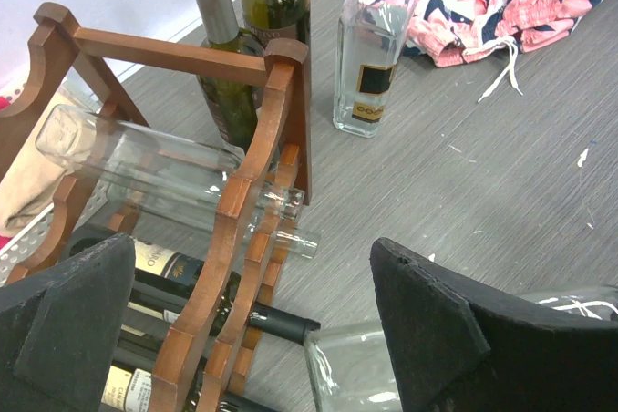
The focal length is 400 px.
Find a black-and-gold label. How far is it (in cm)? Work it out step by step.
Pixel: (366, 113)
Edges: (353, 110), (382, 115)
Size in the image = sqrt((382 - 353)^2 + (115 - 110)^2) = 29 px
True size: about 3.5 cm
Depth = focal length * true size / size in the image = 400 * 3.5 / 29 = 48.3 cm
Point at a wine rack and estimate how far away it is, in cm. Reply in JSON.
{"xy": [66, 45], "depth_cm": 33.9}
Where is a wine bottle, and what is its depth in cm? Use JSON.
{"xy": [168, 271], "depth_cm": 41.4}
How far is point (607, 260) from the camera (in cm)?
43.7
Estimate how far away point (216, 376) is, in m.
0.303
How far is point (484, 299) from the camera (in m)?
0.084
